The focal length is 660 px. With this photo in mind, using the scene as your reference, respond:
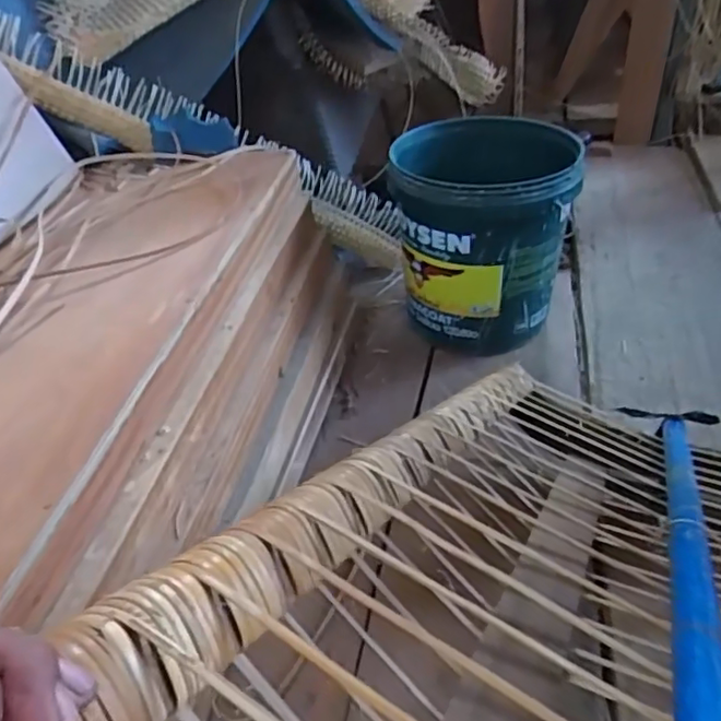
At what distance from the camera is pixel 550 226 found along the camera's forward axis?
3.486ft

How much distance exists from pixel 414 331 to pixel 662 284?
533 millimetres

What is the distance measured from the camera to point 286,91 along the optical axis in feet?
4.356

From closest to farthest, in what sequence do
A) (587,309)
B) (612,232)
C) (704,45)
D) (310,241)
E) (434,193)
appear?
(434,193) < (310,241) < (587,309) < (612,232) < (704,45)

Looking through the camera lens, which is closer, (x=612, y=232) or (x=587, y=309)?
(x=587, y=309)

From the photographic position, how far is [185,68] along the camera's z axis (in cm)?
117.4

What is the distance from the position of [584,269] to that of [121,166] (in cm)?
94.7

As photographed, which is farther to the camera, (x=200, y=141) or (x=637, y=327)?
(x=637, y=327)

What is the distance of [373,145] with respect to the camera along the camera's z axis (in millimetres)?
1930

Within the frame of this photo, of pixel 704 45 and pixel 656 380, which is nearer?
pixel 656 380

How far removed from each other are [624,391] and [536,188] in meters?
0.367

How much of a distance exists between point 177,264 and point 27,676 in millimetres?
701

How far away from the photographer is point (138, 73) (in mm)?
1112

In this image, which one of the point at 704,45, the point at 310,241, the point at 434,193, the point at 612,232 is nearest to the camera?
the point at 434,193

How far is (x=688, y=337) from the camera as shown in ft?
3.808

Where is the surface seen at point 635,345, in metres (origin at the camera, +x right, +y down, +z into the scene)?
(0.489, -0.026, 1.176)

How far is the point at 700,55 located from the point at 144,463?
206.6 cm

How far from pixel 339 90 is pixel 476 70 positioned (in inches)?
12.66

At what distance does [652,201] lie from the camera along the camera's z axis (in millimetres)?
1693

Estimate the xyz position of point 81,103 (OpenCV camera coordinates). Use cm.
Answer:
(-44.7, -41.2, 105.8)

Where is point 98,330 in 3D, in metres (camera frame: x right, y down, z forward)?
(-0.282, -0.032, 0.712)

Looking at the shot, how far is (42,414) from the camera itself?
61.3cm

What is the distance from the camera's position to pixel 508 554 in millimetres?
585
